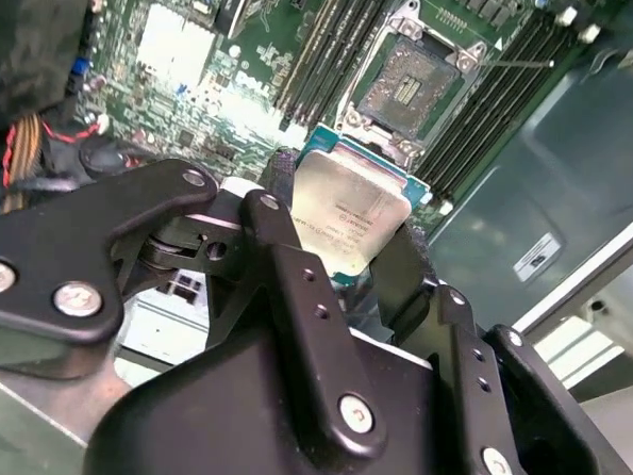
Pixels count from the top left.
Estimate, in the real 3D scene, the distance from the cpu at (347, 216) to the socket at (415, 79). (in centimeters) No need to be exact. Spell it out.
Twenty centimetres.
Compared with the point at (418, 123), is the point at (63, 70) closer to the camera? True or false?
True.
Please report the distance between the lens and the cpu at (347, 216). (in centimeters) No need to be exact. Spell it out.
Fifteen centimetres.
